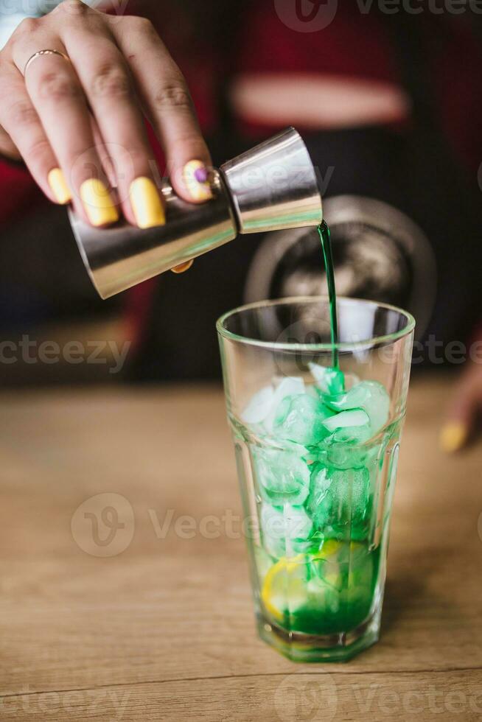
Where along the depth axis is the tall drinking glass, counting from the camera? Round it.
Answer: About 43 cm.
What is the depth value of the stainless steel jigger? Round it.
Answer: Maybe 41 cm.
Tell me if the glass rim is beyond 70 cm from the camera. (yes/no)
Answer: No
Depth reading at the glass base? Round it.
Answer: 44 cm.
